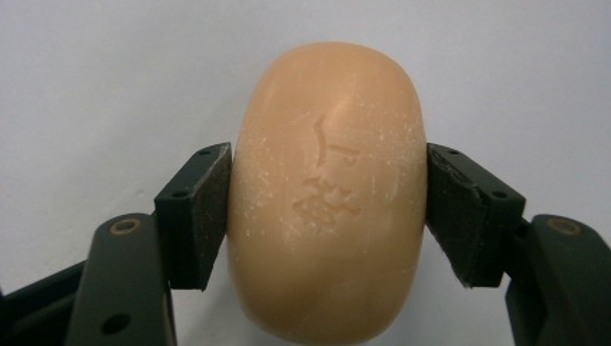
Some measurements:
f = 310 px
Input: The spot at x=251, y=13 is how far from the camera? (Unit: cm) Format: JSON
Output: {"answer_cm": 14.0}
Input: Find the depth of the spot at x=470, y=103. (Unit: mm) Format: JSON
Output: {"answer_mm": 135}
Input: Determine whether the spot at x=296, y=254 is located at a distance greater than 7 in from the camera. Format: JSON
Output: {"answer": false}
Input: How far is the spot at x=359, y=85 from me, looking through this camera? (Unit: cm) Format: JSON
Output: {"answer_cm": 9.1}
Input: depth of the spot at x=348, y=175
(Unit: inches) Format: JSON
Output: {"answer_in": 3.2}
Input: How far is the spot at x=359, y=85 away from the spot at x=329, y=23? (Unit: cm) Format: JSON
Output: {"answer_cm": 6.4}
